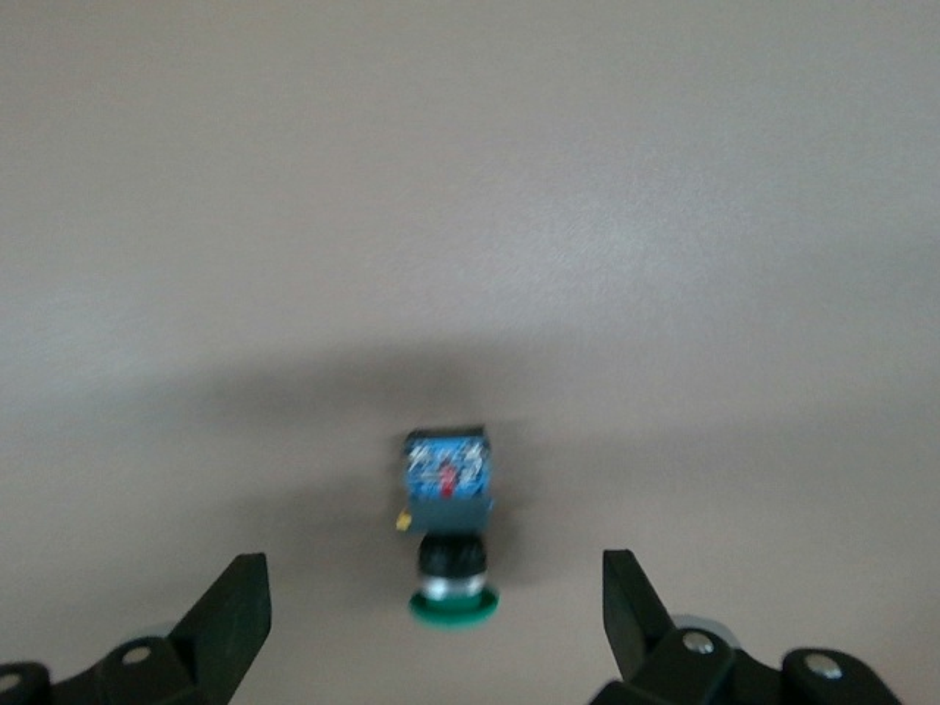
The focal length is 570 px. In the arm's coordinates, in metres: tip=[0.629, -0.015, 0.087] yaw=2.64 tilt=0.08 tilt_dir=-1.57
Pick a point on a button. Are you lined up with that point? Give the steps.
Button: at (447, 530)
Going straight down, the gripper lands at: (451, 496)
Error right in the picture ≈ -0.003 m
Error up in the picture ≈ -0.016 m
Picture right, in the arm's axes = (cos(yaw), sin(yaw)) = (cos(2.64), sin(2.64)) = (-0.877, 0.481)
Picture up, in the arm's axes = (-sin(yaw), cos(yaw)) = (-0.481, -0.877)
Move = error right × picture right + error up × picture up = -0.003 × (-0.877, 0.481) + (-0.016) × (-0.481, -0.877) = (0.010, 0.013) m
Goal = tip + move = (0.629, -0.015) + (0.010, 0.013) = (0.639, -0.002) m
Distance to move = √(0.010² + 0.013²) = 0.016 m
Lined up (within 0.02 m)? 0.016 < 0.02, so yes
